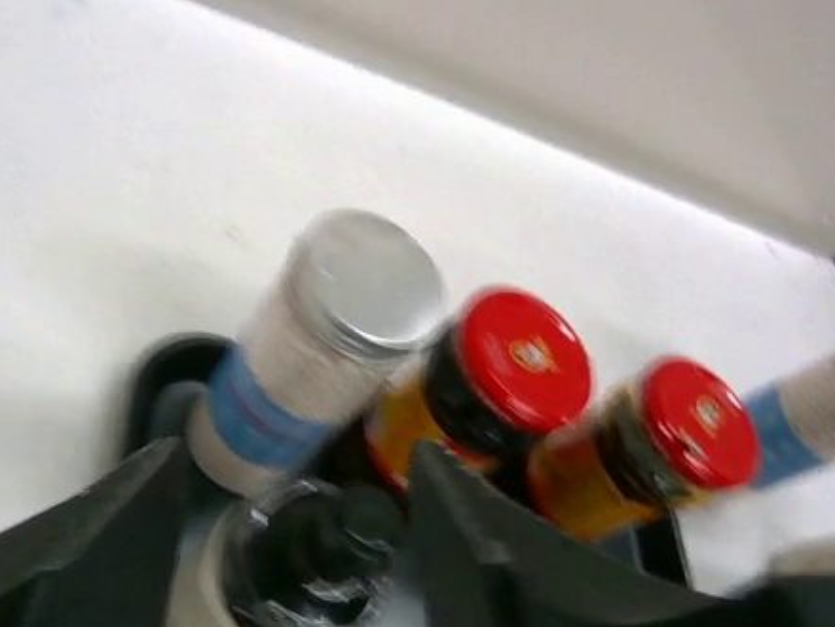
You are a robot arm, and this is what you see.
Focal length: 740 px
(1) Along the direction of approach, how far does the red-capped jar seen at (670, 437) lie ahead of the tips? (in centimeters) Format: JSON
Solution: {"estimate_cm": 9.7}
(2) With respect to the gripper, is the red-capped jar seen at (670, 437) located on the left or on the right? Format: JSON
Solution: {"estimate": "right"}
